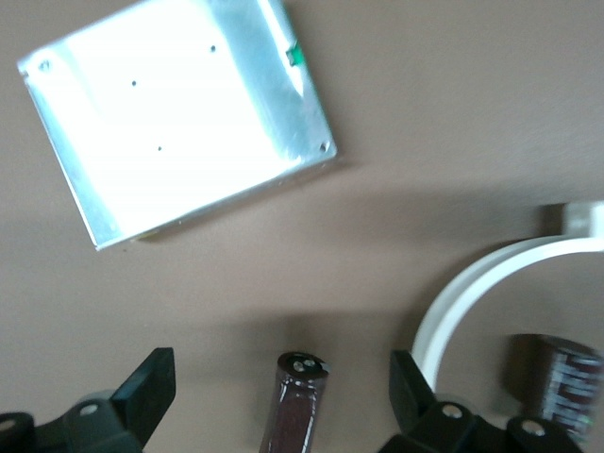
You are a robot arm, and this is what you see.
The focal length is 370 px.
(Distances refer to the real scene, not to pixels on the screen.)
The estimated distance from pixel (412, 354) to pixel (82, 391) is 210 millimeters.
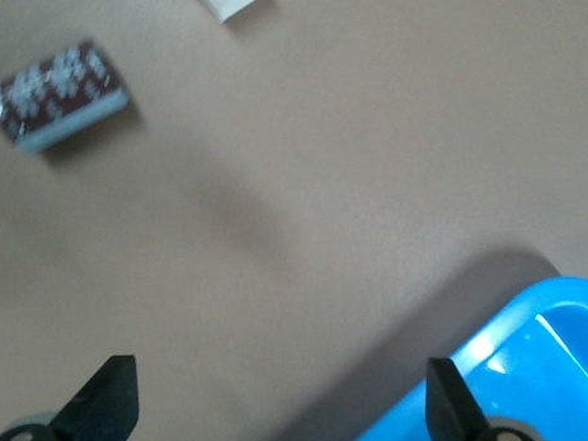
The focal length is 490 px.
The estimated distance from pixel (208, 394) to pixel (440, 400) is 134 millimeters.
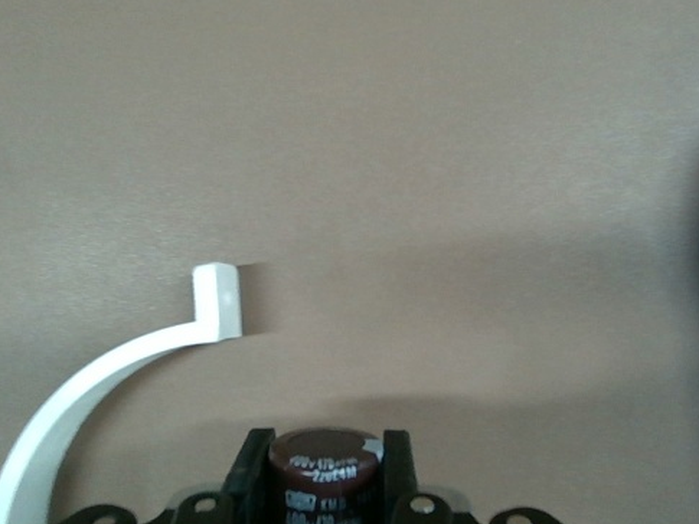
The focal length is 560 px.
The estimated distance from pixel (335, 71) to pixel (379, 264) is 71 millimeters.
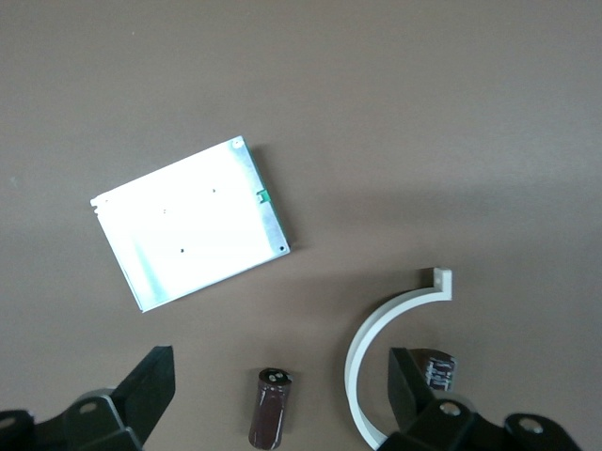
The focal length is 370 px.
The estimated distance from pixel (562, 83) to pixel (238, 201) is 299 millimeters.
